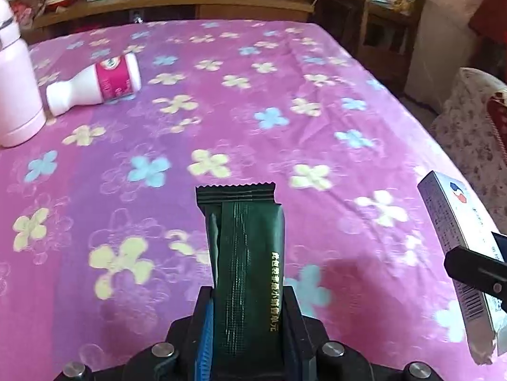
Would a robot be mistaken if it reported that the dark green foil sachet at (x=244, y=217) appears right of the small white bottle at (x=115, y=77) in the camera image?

No

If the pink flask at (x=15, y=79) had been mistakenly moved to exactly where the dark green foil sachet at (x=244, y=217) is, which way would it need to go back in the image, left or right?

Left

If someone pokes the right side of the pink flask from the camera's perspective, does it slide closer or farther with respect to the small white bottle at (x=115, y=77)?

Farther

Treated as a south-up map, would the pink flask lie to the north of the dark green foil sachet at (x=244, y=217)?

No

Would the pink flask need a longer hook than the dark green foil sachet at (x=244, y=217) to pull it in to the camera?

Yes

